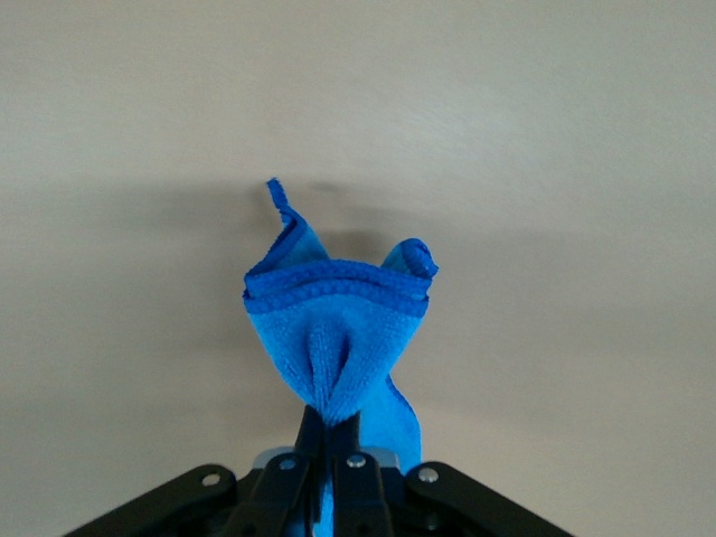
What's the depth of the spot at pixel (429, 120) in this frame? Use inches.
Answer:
11.0 inches.
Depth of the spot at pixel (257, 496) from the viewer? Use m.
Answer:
0.099 meters.
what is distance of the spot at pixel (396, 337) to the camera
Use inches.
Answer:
5.8 inches.
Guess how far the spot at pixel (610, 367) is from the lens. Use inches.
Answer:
12.4 inches.
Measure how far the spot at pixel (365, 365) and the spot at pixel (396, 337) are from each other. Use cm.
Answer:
1.4 centimeters.
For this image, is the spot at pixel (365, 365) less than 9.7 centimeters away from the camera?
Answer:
No.
